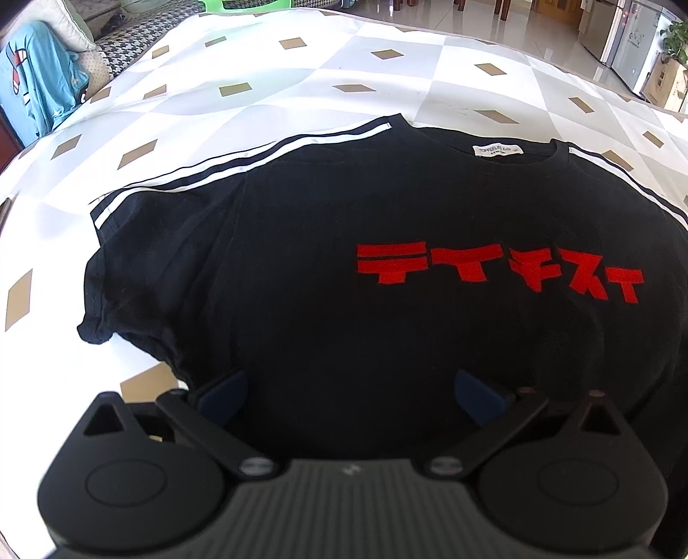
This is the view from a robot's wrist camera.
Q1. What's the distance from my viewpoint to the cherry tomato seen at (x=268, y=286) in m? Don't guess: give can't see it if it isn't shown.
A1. can't see it

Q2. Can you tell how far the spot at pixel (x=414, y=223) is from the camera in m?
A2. 0.182

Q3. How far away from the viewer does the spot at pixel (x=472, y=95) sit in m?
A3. 0.277

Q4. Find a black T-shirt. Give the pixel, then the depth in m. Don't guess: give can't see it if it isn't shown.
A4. (x=301, y=266), 0.172 metres

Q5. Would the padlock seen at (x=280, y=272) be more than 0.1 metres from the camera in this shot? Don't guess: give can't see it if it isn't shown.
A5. can't see it

